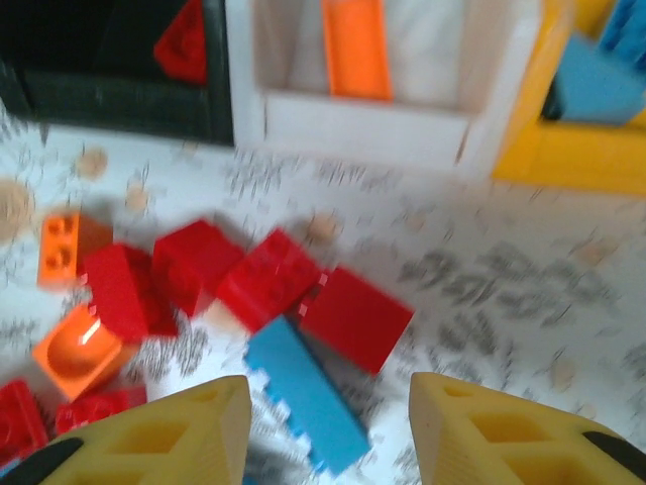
Q: The red brick near (353,318) is how far from the camera, in cm? No need to be exact.
A: approximately 16 cm
Q: How far is the long blue brick near (304,394) from me, looking through this camera, in cm? No need to be exact.
A: approximately 16 cm
Q: Tell me if pixel (596,69) is nearer to the camera than 12 cm. Write 1 for yes and 0 for no.
A: 0
Q: Which is more close to camera, pixel (499,80) or pixel (500,254)?
A: pixel (499,80)
